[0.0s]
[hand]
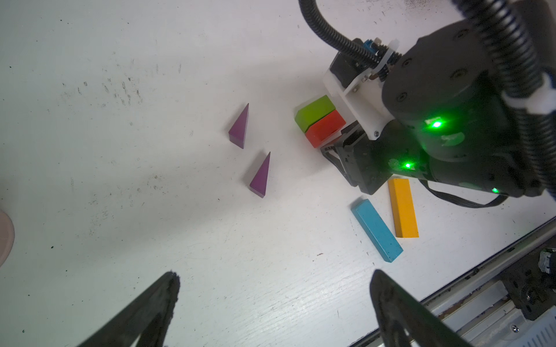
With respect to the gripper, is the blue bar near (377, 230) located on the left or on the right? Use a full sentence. With the gripper as reference, the blue bar near (377, 230) sits to the right.
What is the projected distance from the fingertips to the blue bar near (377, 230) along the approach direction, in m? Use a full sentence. The forward distance from the fingertips along the approach axis to the blue bar near (377, 230) is 0.167 m.
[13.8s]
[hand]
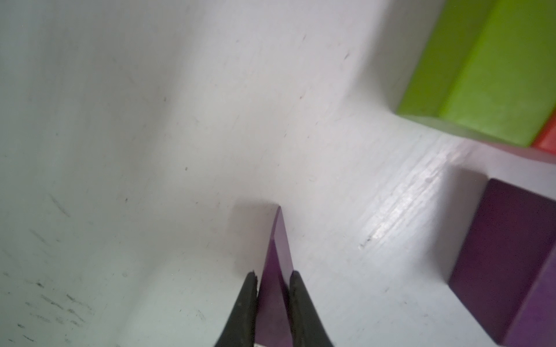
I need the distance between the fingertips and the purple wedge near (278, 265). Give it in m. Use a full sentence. The separation between the fingertips and the purple wedge near (278, 265) measures 0.017 m.
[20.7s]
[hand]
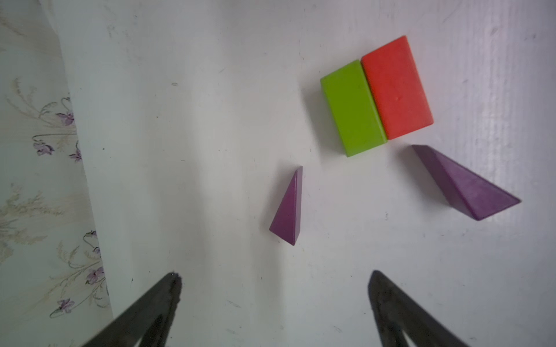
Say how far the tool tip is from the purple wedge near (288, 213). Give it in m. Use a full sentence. The gap from the gripper tips to the purple wedge near (288, 213) is around 0.078 m.
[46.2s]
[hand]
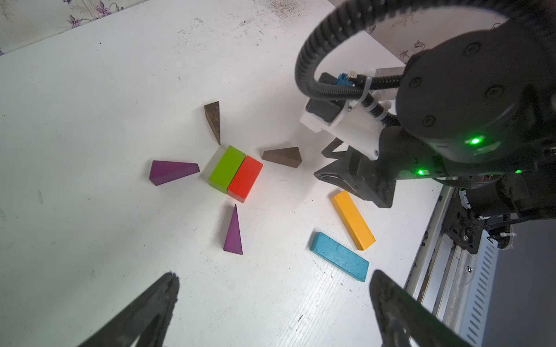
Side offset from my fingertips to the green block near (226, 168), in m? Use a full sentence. With respect to the gripper tips, the lateral displacement of the green block near (226, 168) is 0.070 m left.
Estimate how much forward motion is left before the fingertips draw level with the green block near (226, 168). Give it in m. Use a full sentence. The along-axis distance from the fingertips to the green block near (226, 168) works out to 0.196 m.
